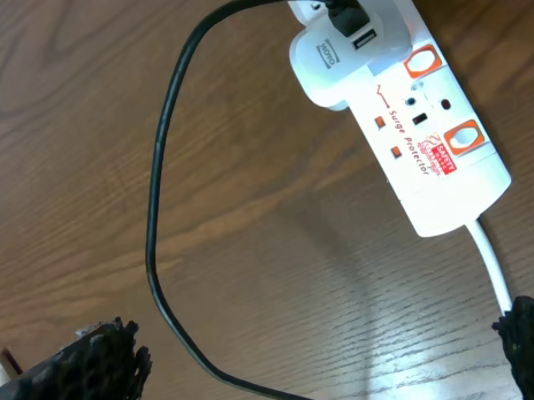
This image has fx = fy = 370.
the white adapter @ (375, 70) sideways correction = Right: 0.039 m.
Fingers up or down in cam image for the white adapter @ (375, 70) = Up.
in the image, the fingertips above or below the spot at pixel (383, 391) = Above.
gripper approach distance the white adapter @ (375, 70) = 0.152 m.
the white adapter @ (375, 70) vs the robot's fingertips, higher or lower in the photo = Higher.
